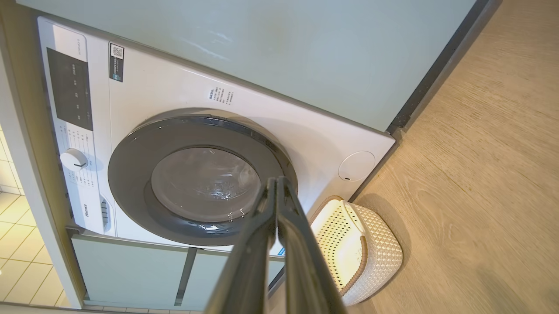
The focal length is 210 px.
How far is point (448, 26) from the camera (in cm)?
44.4
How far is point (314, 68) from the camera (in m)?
0.457
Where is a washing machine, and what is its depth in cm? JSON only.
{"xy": [177, 135], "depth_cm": 46.9}
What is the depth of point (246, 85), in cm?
45.8
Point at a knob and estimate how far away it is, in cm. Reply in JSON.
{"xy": [72, 157], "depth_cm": 49.1}
